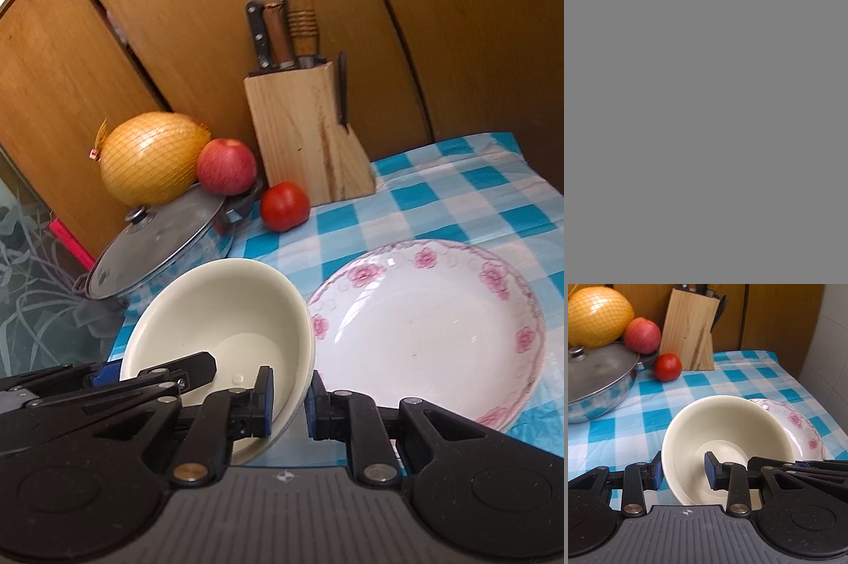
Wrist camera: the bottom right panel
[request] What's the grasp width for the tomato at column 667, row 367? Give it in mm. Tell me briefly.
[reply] About 68 millimeters across.
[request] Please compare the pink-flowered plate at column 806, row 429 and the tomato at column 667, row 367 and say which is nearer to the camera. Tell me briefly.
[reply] The pink-flowered plate, it seems.
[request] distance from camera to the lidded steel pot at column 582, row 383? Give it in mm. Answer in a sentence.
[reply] The lidded steel pot at column 582, row 383 sits about 269 millimeters away.
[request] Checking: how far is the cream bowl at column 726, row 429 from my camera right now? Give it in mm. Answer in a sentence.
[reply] The cream bowl at column 726, row 429 sits about 177 millimeters away.
